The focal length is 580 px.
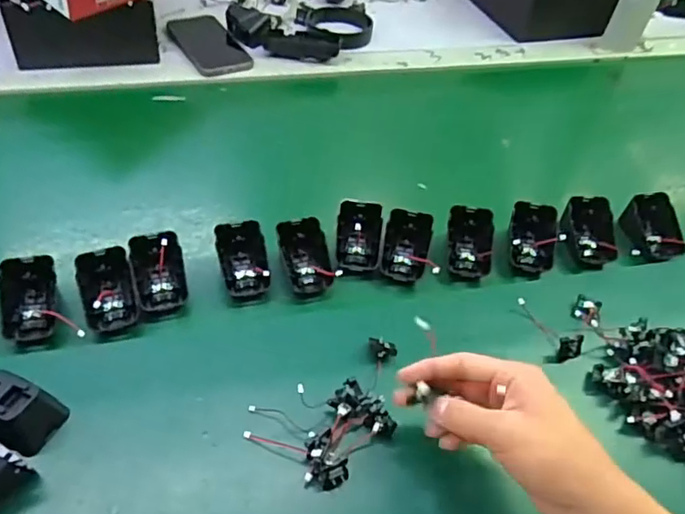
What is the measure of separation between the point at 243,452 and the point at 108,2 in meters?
0.542

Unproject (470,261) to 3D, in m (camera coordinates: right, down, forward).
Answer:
(0.124, 0.004, 0.573)

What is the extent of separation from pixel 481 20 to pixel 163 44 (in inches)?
19.50

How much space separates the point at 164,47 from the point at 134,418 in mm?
561

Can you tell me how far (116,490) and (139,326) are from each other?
13.9 cm

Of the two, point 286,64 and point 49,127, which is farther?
point 286,64

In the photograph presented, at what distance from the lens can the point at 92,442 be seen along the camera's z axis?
0.410m

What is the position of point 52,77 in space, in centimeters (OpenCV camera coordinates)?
(-36.3, -22.4, 70.1)

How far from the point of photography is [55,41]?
0.680 m

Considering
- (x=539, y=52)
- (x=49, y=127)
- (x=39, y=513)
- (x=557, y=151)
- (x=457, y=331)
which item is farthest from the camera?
(x=557, y=151)

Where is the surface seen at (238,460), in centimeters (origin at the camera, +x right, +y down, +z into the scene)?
(-7.6, 14.8, 41.4)

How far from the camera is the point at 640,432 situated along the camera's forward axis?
1.564 feet

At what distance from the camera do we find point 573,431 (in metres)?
0.354

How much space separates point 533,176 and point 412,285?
670 millimetres

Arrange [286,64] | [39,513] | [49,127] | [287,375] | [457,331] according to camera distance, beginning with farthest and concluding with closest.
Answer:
[286,64] > [49,127] > [457,331] > [287,375] > [39,513]

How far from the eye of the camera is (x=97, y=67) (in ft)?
2.369

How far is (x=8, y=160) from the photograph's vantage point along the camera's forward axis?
0.677 metres

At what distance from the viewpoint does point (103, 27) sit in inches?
27.29

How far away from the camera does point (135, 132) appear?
71.5cm

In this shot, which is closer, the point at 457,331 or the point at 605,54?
the point at 457,331

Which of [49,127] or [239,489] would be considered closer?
[239,489]

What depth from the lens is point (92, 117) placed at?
0.689 m

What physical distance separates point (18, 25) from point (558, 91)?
2.706 ft
